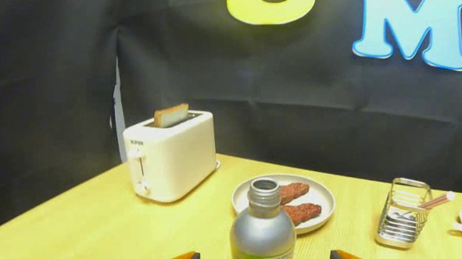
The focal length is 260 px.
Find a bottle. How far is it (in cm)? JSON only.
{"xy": [263, 231], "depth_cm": 20.1}
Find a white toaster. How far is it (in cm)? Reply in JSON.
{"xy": [169, 151], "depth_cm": 46.8}
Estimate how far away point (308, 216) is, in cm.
43.3
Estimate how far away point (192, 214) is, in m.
0.46
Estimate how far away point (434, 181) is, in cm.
61.5
